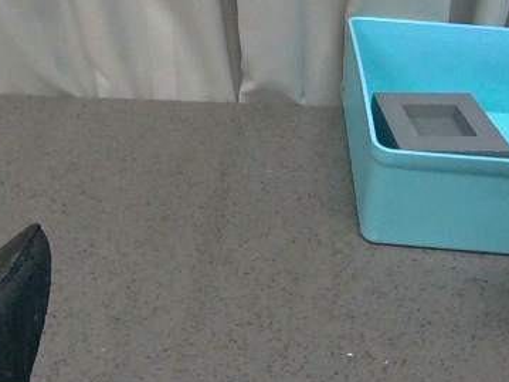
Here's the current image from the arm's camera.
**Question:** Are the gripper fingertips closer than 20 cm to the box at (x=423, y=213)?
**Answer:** No.

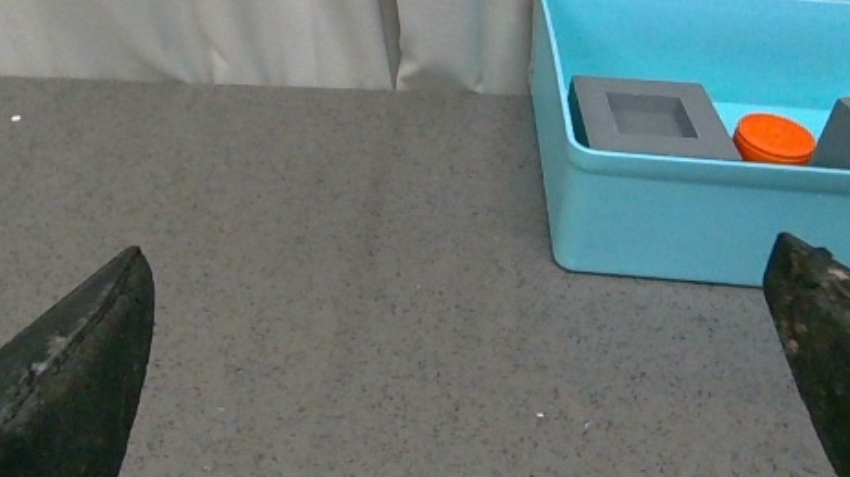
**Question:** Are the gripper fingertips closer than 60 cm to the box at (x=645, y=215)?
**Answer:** Yes.

